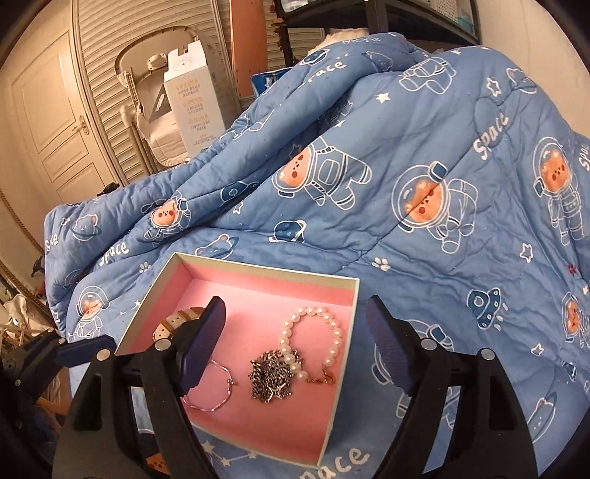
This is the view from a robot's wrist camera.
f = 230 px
### Say the depth of pixel (x=261, y=89). (in inches)
16.1 in.

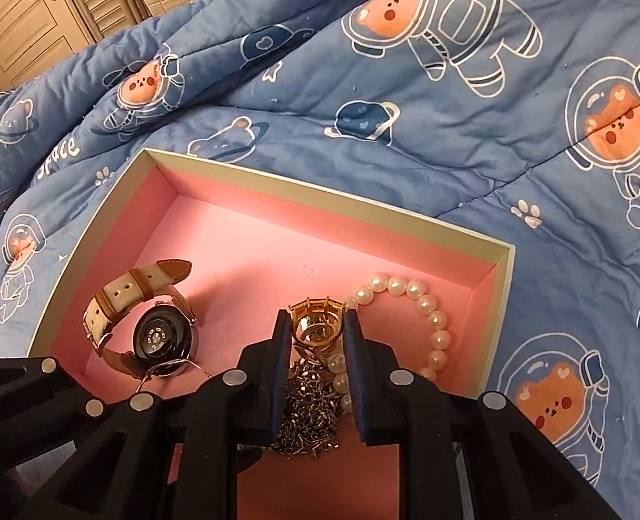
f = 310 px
### Say the depth of pixel (x=248, y=63). (in inches)
7.7 in.

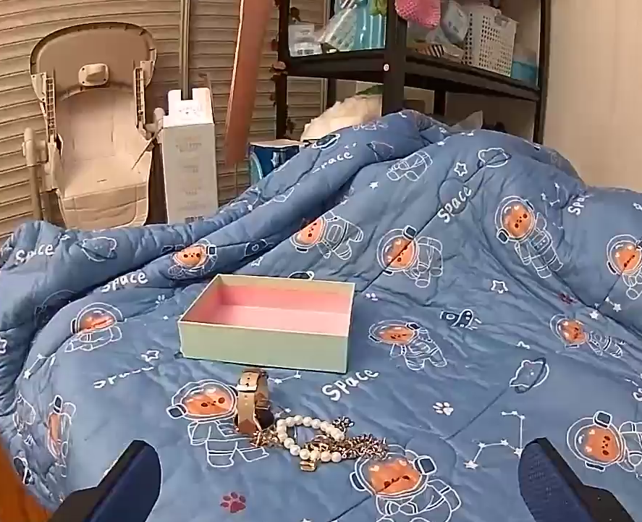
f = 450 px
### Say the depth of pixel (x=551, y=81). (in inches)
53.9 in.

